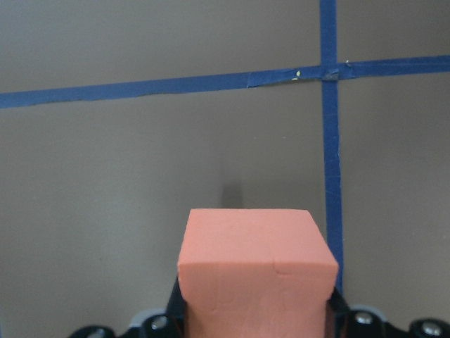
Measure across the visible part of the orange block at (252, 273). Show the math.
True size ≈ 5.9 cm
Edge pixels: (178, 273), (336, 273)
Apparent size = 336 - 178 = 158 px
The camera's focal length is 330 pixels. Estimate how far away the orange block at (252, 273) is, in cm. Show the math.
Distance = focal length * true size / apparent size = 330 * 5.9 / 158 = 12.3 cm
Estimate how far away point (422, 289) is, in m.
0.206
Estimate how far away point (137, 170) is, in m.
0.214
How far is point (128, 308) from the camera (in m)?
0.223
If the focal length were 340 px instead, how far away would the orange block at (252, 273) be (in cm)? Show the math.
Distance = focal length * true size / apparent size = 340 * 5.9 / 158 = 12.7 cm
